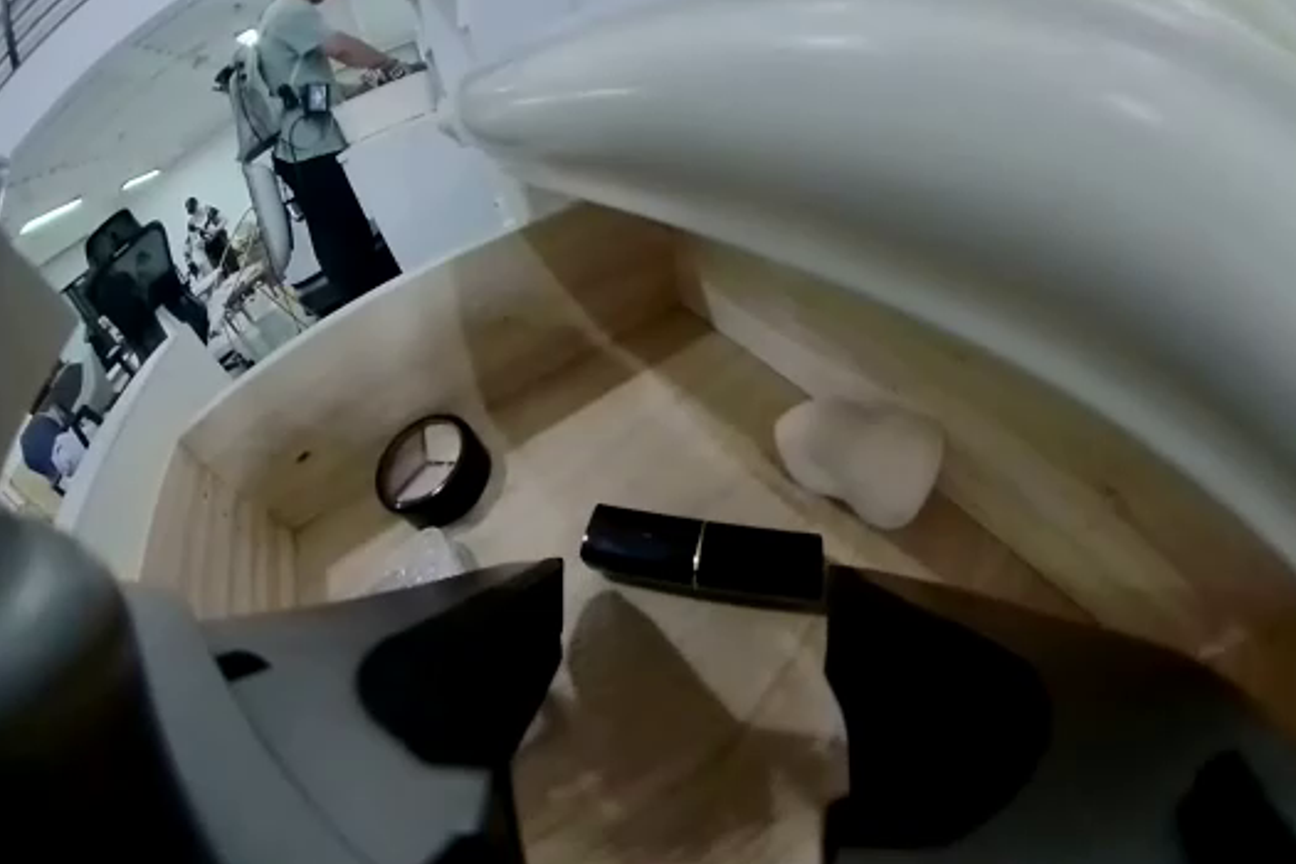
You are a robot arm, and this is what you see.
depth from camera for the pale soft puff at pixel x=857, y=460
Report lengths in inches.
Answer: 4.5
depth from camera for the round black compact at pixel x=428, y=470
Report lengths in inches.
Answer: 5.4
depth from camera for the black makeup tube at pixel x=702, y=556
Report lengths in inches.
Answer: 4.3
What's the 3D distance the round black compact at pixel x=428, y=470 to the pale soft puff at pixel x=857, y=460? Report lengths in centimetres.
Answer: 16.7
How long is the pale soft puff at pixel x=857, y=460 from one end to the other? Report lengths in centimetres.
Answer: 5.6
